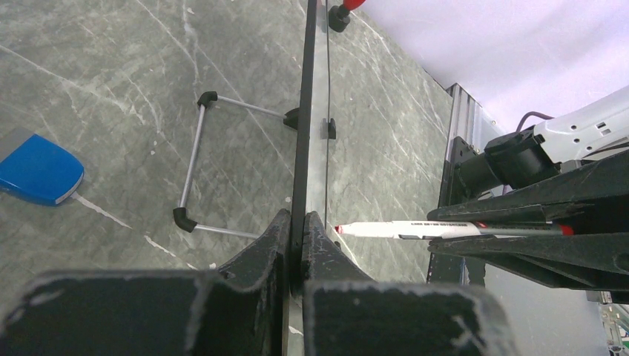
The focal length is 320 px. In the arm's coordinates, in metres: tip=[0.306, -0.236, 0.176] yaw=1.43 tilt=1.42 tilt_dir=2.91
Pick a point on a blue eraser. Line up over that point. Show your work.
Blue eraser: at (40, 168)
Spot straight below the gripper: (204, 281)
Gap right in the image ≈ -0.135 m
Gap up in the image ≈ 0.060 m
Image right, in the arm's axes = (cos(yaw), sin(yaw)) = (cos(1.43), sin(1.43)) = (0.140, 0.990)
Image up, in the arm's axes = (-sin(yaw), cos(yaw)) = (-0.990, 0.140)
Move = gap right × image right + gap up × image up = -0.135 × (0.140, 0.990) + 0.060 × (-0.990, 0.140) = (-0.078, -0.125) m
New position = tip + move = (0.306, -0.236) + (-0.078, -0.125) = (0.228, -0.361) m
Length of the move = √((-0.078)² + (-0.125)²) = 0.147 m
Lined up before moving (within 0.02 m)? 0.147 ≥ 0.02, so no
